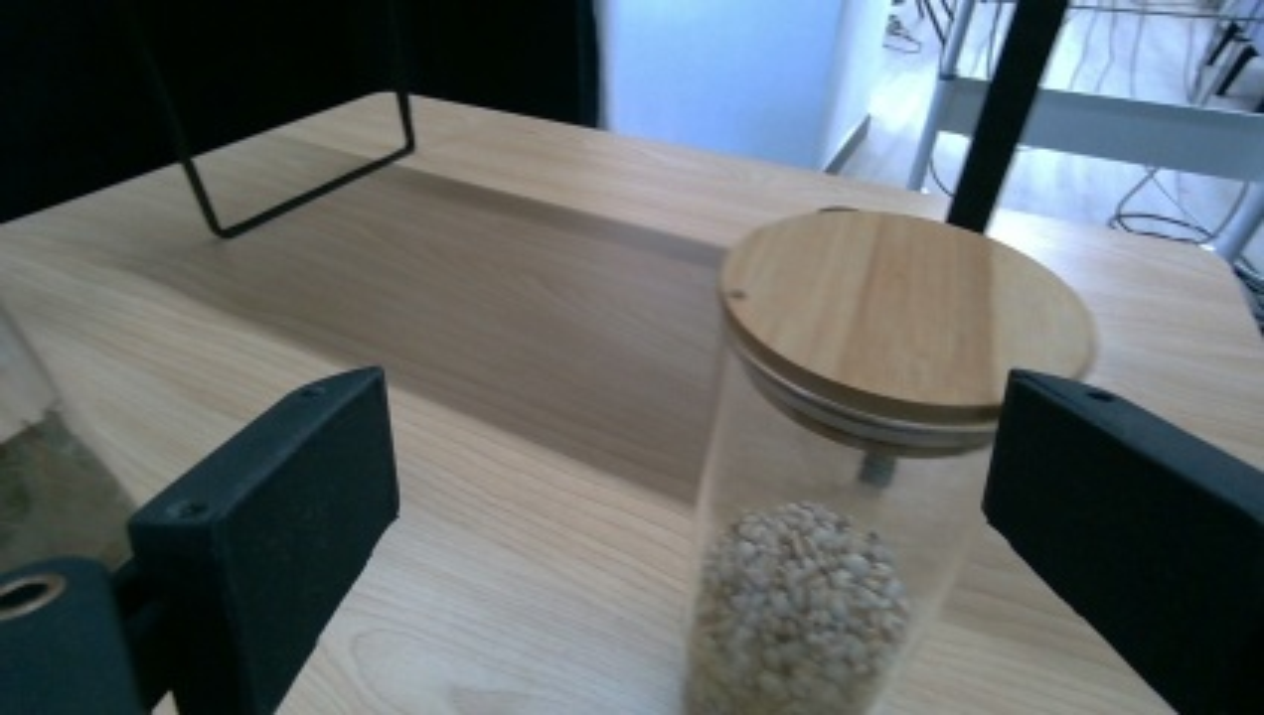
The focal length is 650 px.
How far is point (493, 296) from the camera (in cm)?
40.3
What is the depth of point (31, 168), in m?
1.07
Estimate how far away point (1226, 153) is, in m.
1.49
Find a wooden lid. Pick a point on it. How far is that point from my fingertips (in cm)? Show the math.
Where the fingertips would meet: pixel (681, 406), depth ≈ 11.2 cm
Wooden lid: pixel (889, 311), depth ≈ 11.7 cm
Ahead = object depth − fingertip depth = 11.7 − 11.2 = 0.5 cm
Right of the fingertips ≈ 3.8 cm
Down from the fingertips ≈ -1.7 cm
Straight-line distance = √(ahead² + right² + down²) = √(0.5² + 3.8² + (-1.7)²) = 4.2 cm
